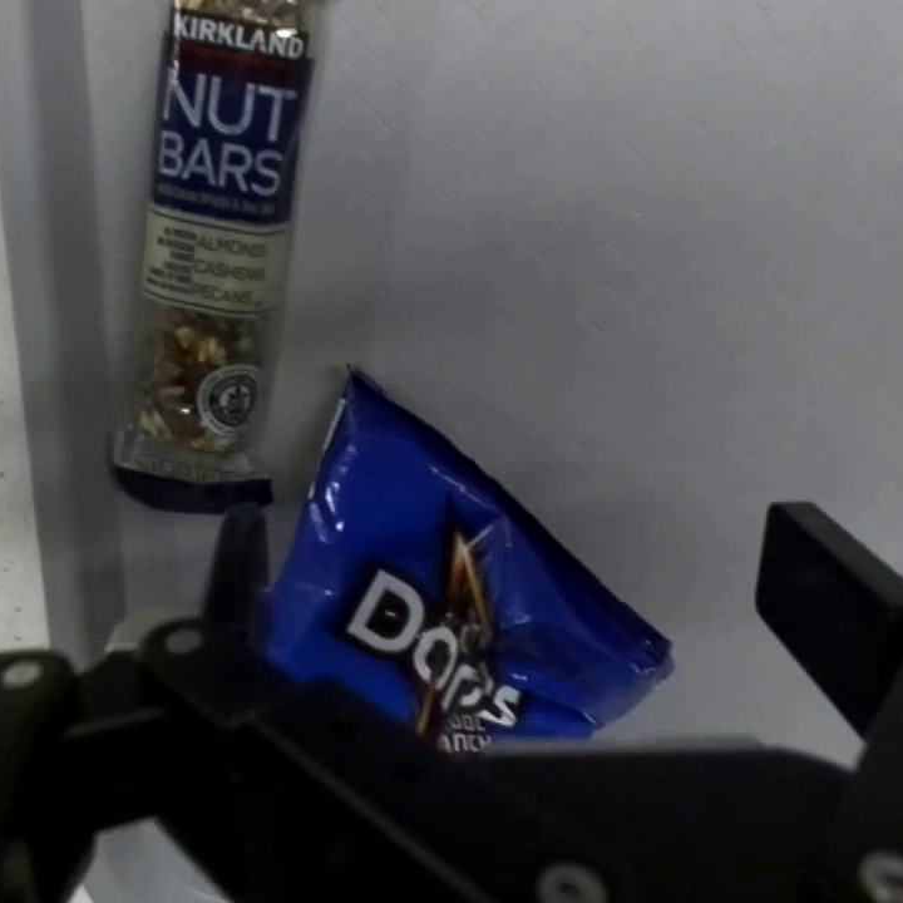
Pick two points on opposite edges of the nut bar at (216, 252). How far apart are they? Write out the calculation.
Physical size ≈ 3.7 cm
Opposite edges: (144, 245), (289, 260)
Size in the image = √((289 - 144)² + (260 - 245)²) = 146 px
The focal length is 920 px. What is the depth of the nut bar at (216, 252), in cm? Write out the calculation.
Distance from the camera = focal length × physical size / size in the image = 920 × 3.7 / 146 = 23.3 cm
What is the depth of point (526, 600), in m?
0.23
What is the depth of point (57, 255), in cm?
23.8
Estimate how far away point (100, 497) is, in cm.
27.1
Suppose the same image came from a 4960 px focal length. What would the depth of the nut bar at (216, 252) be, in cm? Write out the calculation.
Distance from the camera = focal length × physical size / size in the image = 4960 × 3.7 / 146 = 125.7 cm
